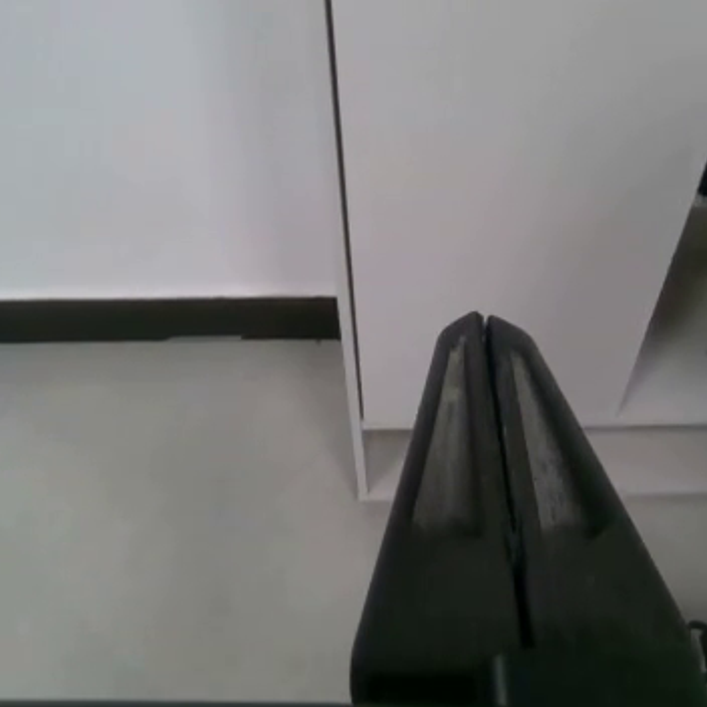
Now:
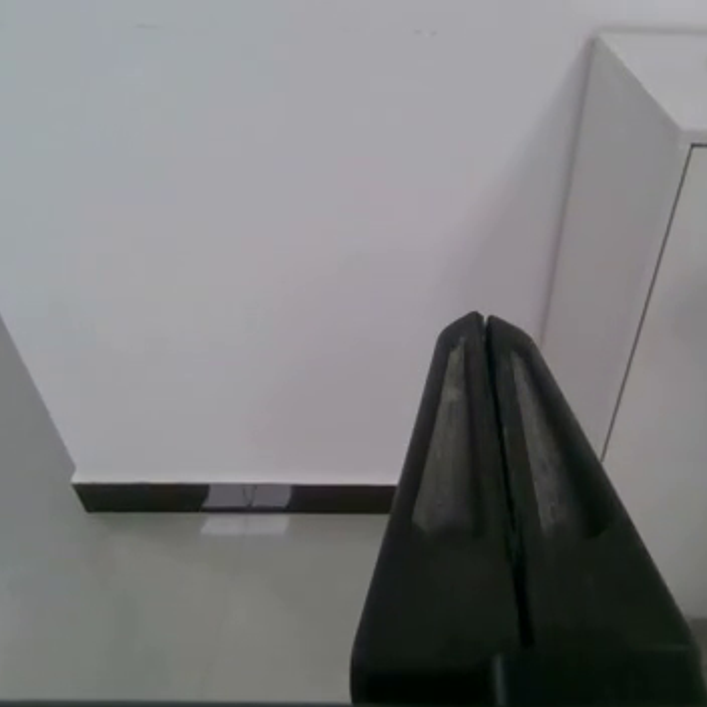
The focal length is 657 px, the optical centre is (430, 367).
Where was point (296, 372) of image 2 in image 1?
[33, 125]
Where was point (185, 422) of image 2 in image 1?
out of view
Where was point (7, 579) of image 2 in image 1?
out of view
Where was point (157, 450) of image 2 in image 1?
out of view
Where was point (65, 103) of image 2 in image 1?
out of view
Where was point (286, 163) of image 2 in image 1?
out of view
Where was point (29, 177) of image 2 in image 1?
out of view
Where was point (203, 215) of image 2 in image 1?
out of view
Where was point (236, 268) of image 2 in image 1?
out of view
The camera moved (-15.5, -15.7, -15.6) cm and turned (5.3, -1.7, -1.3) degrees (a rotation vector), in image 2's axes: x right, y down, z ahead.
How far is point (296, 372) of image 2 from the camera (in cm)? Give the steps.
Match in image 1: (33, 125)
Lens distortion: small
Without the rotation = (33, 125) rotated by (-5.3, 1.7, 1.3) degrees = (75, 187)
Shift in x = 75 - 296 = -221 px
Pixels from centre = 75 - 430 = -355 px
Depth = (focal length · move right - pixels from centre · move ahead) / shift = (657 · (-15.5) - (-355) · (-15.6)) / (-221) = (-10183.5 - 5538) / (-221) = -15721.5 / (-221) = 71.1 cm
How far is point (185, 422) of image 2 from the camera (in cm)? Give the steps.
Match in image 1: out of view, so can't triangulate
Estimated depth ≈ 74.4 cm
